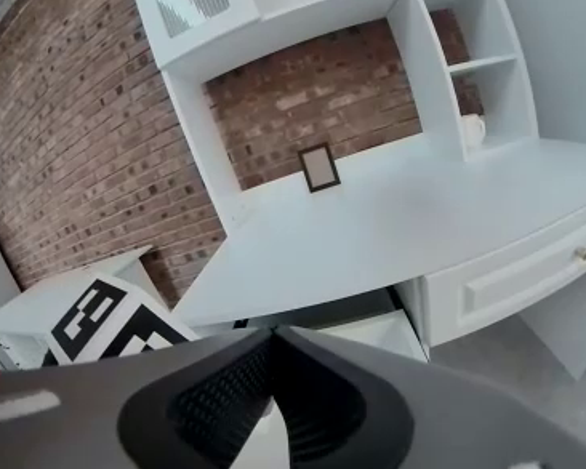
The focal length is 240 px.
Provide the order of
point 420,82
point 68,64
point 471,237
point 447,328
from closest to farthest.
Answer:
point 471,237 → point 447,328 → point 420,82 → point 68,64

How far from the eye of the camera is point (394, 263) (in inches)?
12.58

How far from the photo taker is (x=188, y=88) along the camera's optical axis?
24.20 inches

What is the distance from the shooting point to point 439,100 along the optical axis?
0.561 m

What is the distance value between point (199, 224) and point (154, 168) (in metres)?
0.314

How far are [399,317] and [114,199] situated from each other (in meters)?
1.219

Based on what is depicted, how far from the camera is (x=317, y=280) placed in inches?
13.61

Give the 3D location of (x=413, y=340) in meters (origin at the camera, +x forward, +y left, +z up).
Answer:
(0.324, -0.175, -0.155)

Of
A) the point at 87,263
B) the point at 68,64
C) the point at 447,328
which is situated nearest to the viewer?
the point at 447,328

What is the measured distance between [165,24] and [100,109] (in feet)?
2.141

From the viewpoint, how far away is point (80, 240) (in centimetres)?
107.7

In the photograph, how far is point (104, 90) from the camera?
2.519ft

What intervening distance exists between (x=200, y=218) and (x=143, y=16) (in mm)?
767

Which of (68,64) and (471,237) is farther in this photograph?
(68,64)

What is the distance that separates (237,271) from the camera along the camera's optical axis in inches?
17.97

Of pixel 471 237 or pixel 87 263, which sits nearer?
pixel 471 237

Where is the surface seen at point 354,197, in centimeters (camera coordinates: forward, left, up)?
(62.7, -16.4, 9.6)

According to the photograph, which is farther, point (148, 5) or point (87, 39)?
point (87, 39)

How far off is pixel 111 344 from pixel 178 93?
66.5 centimetres

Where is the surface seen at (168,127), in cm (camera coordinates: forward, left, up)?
(84.1, 50.1, 42.9)

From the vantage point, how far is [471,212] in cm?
35.8

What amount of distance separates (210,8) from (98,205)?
1.049 metres

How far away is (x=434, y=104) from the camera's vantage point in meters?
0.596
